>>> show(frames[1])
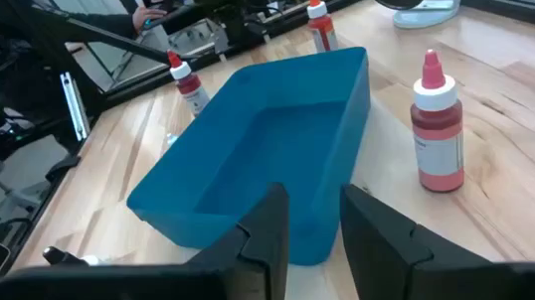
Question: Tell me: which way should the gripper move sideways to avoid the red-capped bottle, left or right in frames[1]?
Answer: left

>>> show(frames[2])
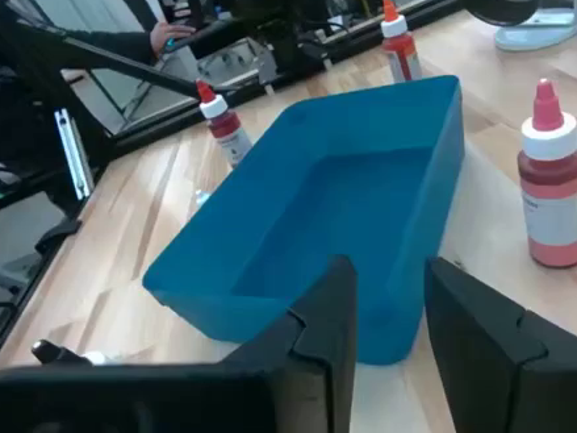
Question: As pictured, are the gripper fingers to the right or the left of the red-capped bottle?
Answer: left

